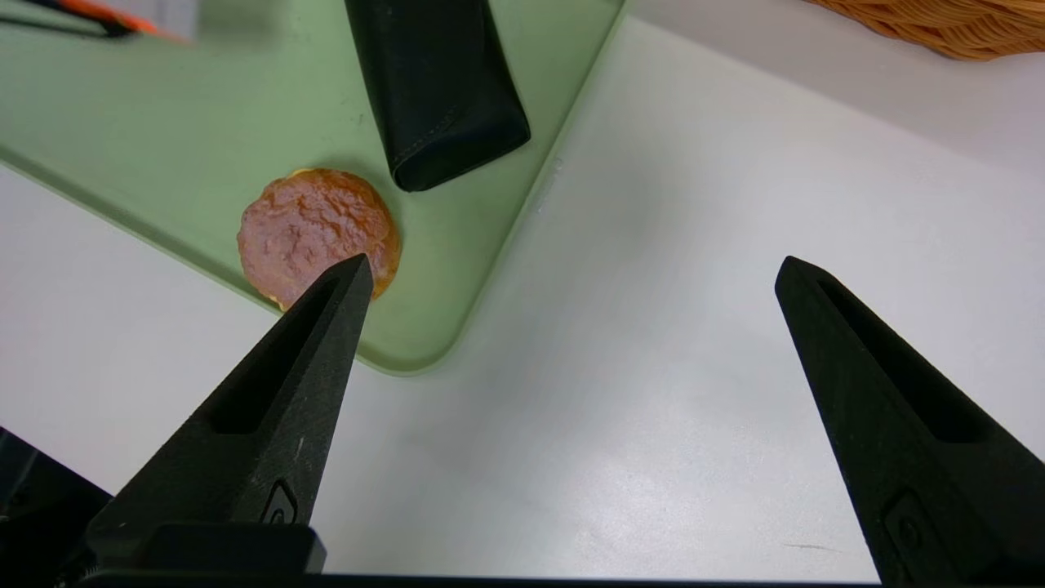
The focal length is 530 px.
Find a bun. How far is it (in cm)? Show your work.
Location: (309, 228)
Edges: (237, 248), (397, 226)
Size in pixels = √((397 − 237)² + (248 − 226)²) = 162 px
Real size ≈ 7.3 cm
Distance = focal length × real size ÷ size in pixels = 530 × 7.3 ÷ 162 = 23.9 cm
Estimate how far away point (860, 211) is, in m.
0.26
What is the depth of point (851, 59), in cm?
26.7
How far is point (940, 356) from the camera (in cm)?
25.5
